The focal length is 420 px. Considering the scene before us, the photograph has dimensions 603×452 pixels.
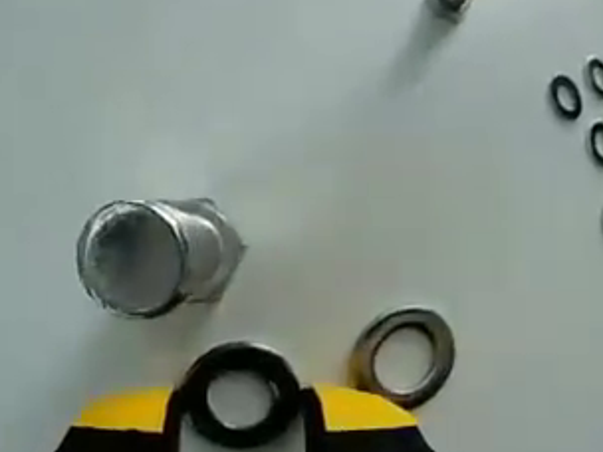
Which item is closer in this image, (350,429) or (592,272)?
(350,429)

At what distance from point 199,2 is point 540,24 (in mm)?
138

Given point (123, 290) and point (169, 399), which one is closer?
point (123, 290)

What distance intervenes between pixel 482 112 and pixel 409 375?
9.2 cm

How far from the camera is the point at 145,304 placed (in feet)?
0.19

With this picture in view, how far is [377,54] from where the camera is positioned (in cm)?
13.1

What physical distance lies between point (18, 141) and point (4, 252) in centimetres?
3.8

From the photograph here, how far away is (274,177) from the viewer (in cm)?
12.5

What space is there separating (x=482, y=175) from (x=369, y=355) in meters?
0.07

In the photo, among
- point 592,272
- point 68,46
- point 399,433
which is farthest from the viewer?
point 592,272

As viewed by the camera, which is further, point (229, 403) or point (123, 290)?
point (229, 403)

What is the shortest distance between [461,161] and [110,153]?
114 millimetres

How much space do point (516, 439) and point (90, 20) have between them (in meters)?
0.22

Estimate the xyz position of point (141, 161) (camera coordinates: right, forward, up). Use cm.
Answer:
(-4.8, 12.0, 2.0)

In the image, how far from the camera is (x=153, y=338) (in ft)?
0.39

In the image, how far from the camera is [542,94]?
0.458ft

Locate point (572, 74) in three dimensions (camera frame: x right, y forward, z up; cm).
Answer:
(11.7, 14.3, 6.1)

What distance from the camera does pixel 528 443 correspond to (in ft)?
0.44

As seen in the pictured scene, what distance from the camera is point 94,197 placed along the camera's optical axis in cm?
11.8

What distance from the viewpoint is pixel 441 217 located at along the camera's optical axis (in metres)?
0.13

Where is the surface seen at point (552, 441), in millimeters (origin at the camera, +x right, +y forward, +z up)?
(107, 135, -89)

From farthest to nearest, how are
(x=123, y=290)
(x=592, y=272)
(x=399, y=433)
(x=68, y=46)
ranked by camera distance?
(x=592, y=272), (x=68, y=46), (x=399, y=433), (x=123, y=290)

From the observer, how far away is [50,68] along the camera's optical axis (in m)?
0.12
